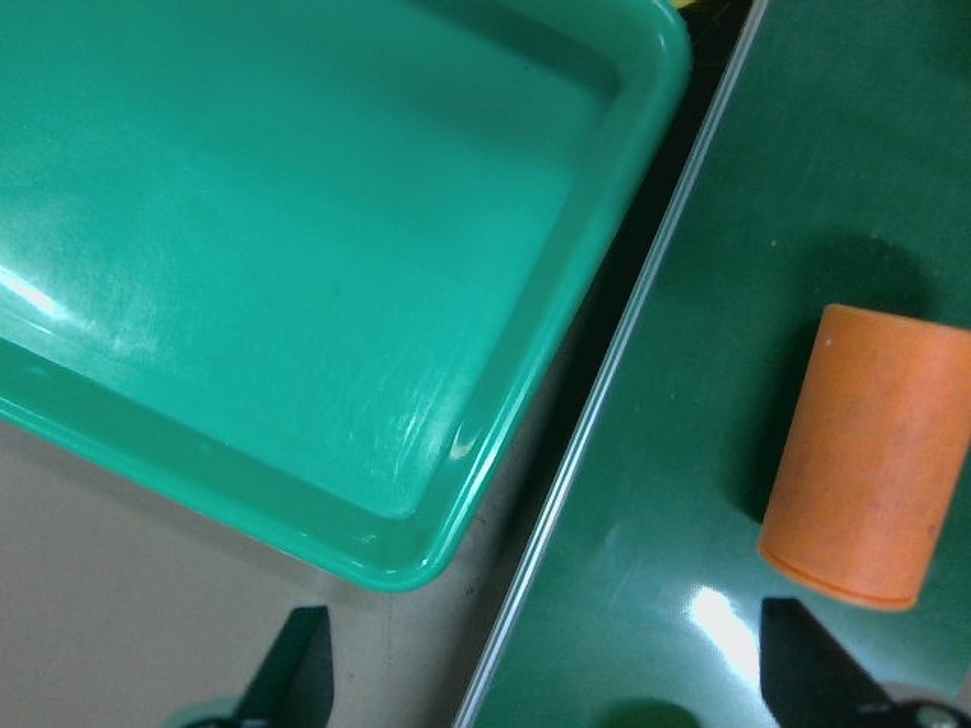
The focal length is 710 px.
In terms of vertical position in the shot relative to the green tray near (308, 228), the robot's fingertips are further down.
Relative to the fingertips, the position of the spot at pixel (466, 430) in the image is higher.
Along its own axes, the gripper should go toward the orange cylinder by 94 mm right and 33 mm up.
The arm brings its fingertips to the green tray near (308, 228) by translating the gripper 85 mm left, 98 mm up and 137 mm forward.
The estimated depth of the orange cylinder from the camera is 191 mm.
